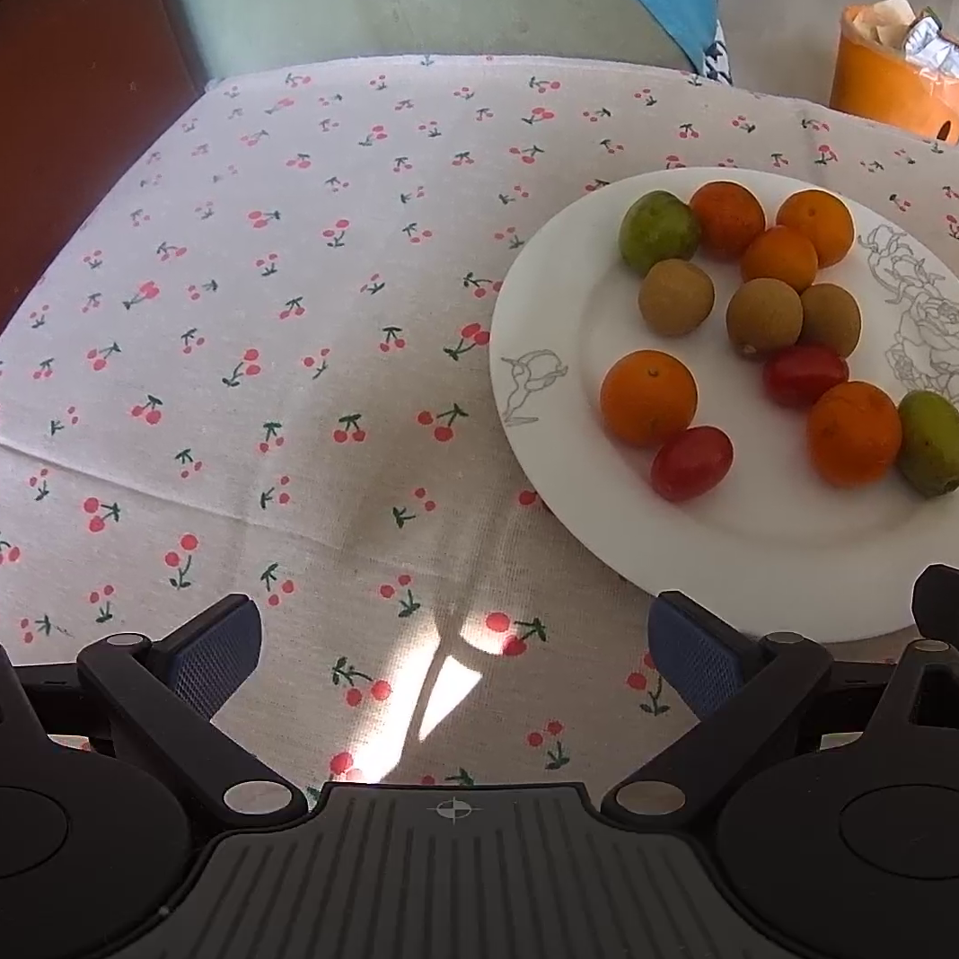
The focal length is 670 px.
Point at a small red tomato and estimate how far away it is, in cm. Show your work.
Pixel: (691, 461)
Edge pixels: (677, 435), (705, 492)
Apparent size = √((705 - 677)² + (492 - 435)²) = 64 px
True size ≈ 1.9 cm
Distance from the camera = focal length · true size / apparent size = 670 · 1.9 / 64 = 19.9 cm
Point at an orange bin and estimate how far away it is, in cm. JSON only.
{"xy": [876, 84], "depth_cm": 56.3}
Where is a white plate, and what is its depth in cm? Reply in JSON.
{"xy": [777, 550], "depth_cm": 18.0}
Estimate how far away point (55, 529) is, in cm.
22.0
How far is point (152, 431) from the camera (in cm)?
23.8
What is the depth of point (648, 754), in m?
0.168
